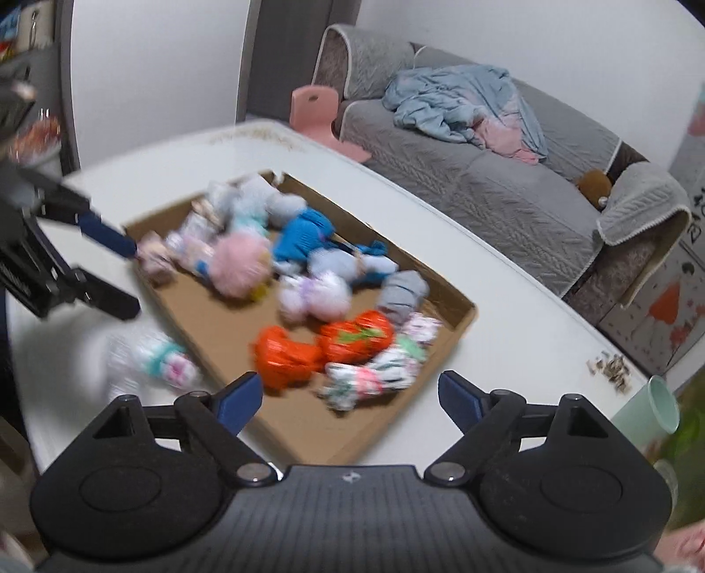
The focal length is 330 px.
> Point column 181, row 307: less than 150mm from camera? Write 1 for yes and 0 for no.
0
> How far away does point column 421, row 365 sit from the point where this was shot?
About 278mm.
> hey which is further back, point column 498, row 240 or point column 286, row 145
Point column 498, row 240.
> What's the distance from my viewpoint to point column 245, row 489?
About 50mm.
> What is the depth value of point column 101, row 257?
About 317mm.
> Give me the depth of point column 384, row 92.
About 1373mm.
